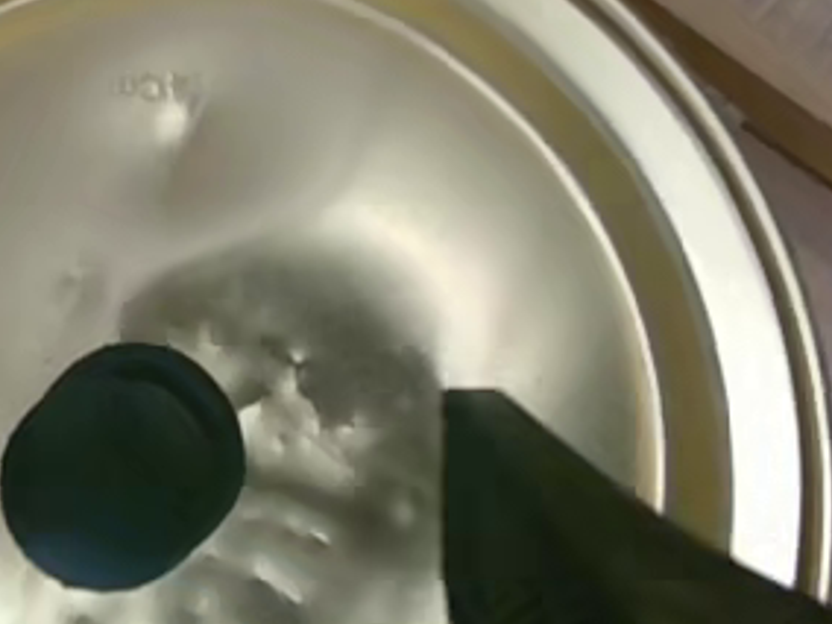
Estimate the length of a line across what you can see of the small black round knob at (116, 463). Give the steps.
Physical span: about 2.4 cm
Edge pixels: (44, 391), (197, 545)
Apparent span = sqrt((197 - 44)^2 + (545 - 391)^2) = 217 px
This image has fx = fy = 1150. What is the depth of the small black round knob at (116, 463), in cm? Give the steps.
Depth = focal length * physical span / apparent span = 1150 * 2.4 / 217 = 12.7 cm
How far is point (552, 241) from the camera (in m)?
0.150
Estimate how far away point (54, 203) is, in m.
0.157
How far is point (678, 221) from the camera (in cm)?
14.7
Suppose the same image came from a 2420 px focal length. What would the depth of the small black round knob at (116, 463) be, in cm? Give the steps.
Depth = focal length * physical span / apparent span = 2420 * 2.4 / 217 = 26.8 cm
